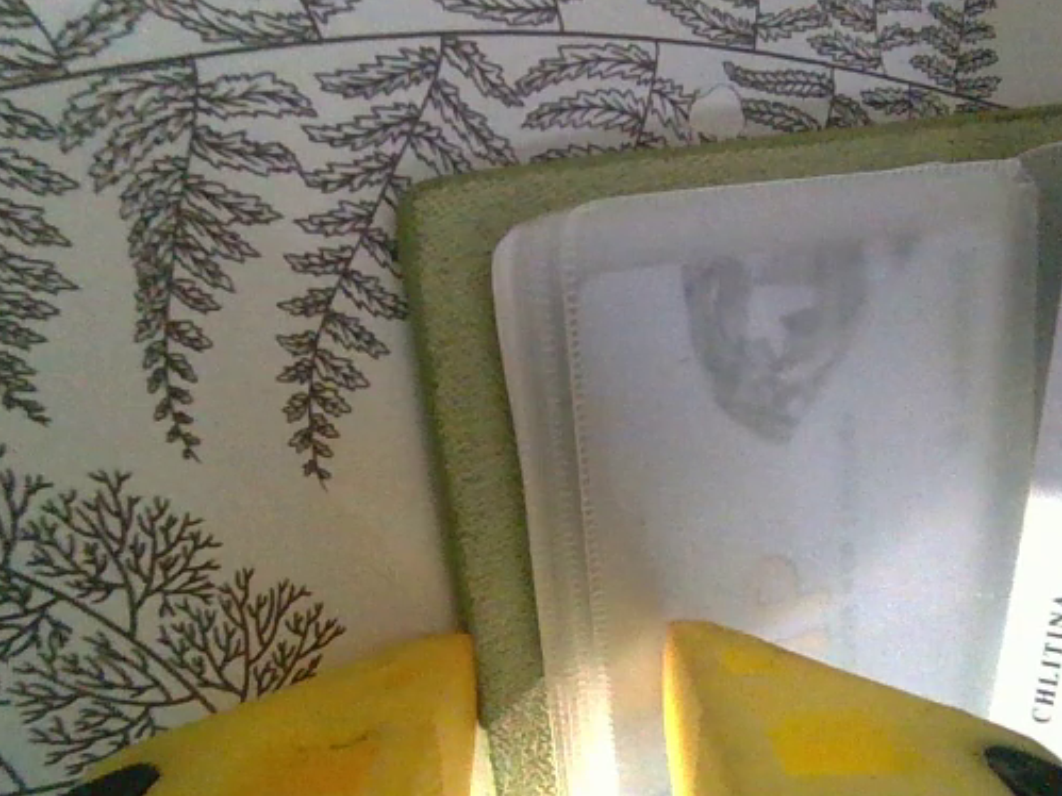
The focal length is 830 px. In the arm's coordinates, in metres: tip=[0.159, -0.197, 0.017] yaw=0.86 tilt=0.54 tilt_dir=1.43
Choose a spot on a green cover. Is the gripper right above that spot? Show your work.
Green cover: at (454, 218)
Spot straight below the gripper: (566, 662)
Gap right in the image ≈ -0.010 m
Gap up in the image ≈ 0.050 m
Image right, in the arm's axes = (cos(yaw), sin(yaw)) = (cos(0.86), sin(0.86)) = (0.652, 0.758)
Image up, in the arm's axes = (-sin(yaw), cos(yaw)) = (-0.758, 0.652)
Move = gap right × image right + gap up × image up = -0.010 × (0.652, 0.758) + 0.050 × (-0.758, 0.652) = (-0.044, 0.025) m
Goal = tip + move = (0.159, -0.197) + (-0.044, 0.025) = (0.115, -0.172) m
Distance to move = √((-0.044)² + 0.025²) = 0.051 m
Lined up (within 0.02 m)? 0.051 ≥ 0.02, so no
